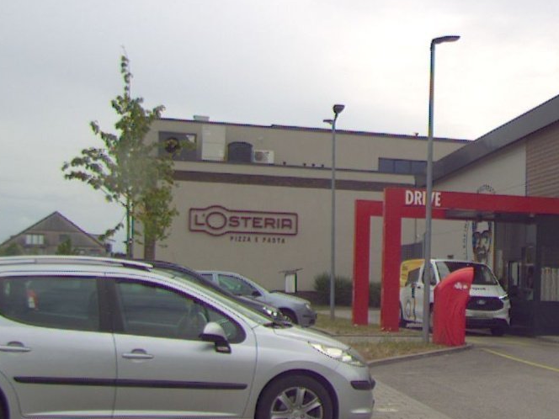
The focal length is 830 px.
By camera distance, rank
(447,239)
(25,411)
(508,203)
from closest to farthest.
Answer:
(25,411) < (508,203) < (447,239)

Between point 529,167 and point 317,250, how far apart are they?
21.6m

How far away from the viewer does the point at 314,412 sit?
7.01m

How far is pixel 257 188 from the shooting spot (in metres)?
44.1

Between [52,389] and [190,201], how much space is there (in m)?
37.1

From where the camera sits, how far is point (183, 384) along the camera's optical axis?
6820mm

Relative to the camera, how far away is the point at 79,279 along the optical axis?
6.90 meters

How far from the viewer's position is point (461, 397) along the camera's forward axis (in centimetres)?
944

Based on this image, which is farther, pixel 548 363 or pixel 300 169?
pixel 300 169

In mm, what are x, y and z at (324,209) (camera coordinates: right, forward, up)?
(2468, 44501, -42)

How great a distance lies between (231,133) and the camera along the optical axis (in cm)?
4768

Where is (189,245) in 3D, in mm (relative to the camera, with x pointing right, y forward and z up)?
(-4414, 43401, -1771)

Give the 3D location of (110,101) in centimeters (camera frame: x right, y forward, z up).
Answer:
(-331, 1771, 206)

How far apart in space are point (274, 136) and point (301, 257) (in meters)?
7.58

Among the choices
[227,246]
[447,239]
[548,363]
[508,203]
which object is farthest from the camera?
[227,246]

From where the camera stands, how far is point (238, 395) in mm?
6830

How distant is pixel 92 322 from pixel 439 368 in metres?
6.78

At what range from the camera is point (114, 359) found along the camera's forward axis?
6719mm

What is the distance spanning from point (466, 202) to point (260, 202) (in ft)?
80.6

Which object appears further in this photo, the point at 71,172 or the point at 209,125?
the point at 209,125

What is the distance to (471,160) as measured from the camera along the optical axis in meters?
28.5

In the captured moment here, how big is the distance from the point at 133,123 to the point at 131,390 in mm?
11341

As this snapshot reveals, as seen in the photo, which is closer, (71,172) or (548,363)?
(548,363)
